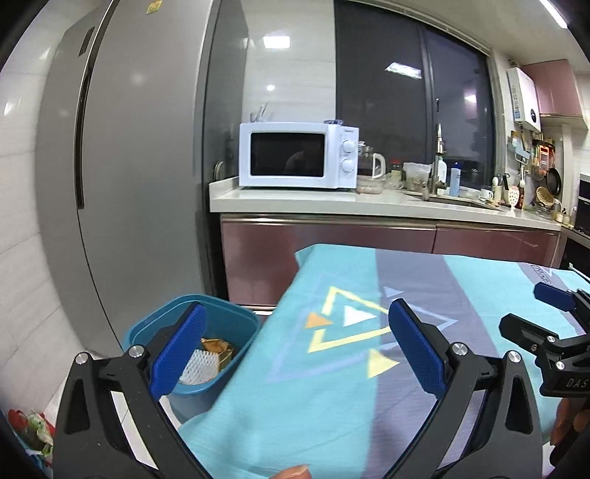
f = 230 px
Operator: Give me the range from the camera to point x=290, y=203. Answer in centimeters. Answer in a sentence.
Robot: From where the picture was taken, point x=290, y=203 is about 66.0 centimeters away.
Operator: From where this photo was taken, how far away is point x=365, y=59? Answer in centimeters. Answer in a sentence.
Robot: Point x=365, y=59 appears at a camera distance of 107.0 centimeters.
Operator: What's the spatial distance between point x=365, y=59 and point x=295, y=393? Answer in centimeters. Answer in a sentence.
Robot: The Euclidean distance from point x=365, y=59 to point x=295, y=393 measures 162.9 centimeters.
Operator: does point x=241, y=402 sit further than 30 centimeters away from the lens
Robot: Nope.
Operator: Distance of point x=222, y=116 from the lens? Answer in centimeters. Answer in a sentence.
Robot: Along the camera's viewing axis, point x=222, y=116 is 71.9 centimeters out.
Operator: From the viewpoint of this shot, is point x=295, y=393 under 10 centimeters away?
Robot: Nope.
